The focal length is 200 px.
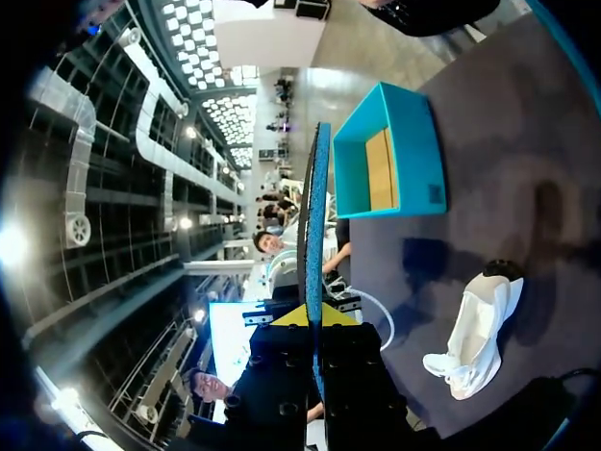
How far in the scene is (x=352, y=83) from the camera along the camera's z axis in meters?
2.357

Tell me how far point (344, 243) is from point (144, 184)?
5239 millimetres

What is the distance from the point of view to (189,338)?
5.262m

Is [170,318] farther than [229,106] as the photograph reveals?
No

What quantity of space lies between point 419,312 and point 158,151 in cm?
596.3

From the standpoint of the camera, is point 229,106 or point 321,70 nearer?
point 321,70

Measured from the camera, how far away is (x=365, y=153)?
0.711 m

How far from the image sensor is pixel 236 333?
1.722 metres

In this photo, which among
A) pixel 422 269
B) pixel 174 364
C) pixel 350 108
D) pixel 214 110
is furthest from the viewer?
pixel 214 110

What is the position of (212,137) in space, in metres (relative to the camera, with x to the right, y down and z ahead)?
(-3.461, -3.396, 6.865)

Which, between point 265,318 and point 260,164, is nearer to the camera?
point 265,318

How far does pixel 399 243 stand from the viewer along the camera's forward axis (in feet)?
1.820

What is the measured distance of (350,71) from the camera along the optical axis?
2355 millimetres

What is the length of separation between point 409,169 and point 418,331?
0.435 m

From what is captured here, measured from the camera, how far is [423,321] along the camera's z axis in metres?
0.424

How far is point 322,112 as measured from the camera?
3.809m

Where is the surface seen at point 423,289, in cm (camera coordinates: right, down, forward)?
(31.9, 16.9, 44.0)

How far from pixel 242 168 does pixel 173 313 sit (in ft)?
18.656

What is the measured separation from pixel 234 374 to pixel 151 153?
511.6cm

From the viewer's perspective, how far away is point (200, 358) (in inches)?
199.21

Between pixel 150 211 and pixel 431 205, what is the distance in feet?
19.989

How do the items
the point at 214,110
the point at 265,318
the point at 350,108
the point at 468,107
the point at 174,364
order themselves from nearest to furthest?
1. the point at 265,318
2. the point at 468,107
3. the point at 350,108
4. the point at 174,364
5. the point at 214,110

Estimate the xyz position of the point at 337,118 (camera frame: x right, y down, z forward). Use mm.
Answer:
(597, -1842, 3101)
